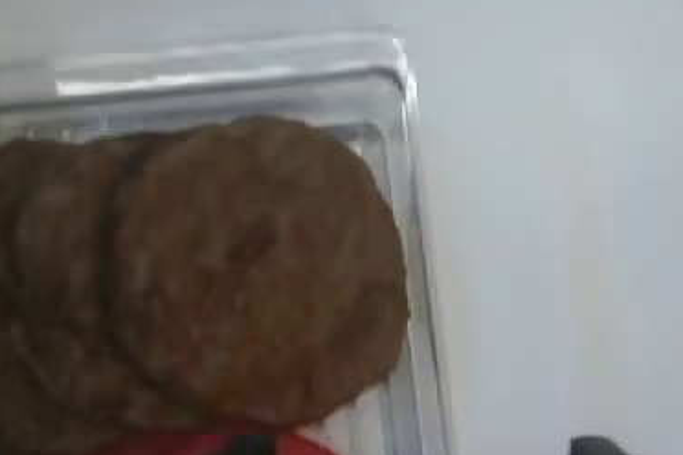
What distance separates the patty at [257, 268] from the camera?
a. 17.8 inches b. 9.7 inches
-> b. 9.7 inches
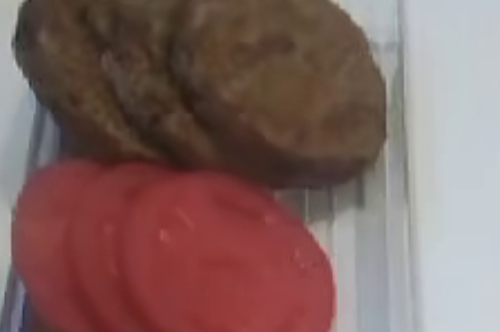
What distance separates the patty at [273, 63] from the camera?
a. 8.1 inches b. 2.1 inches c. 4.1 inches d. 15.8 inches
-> d. 15.8 inches
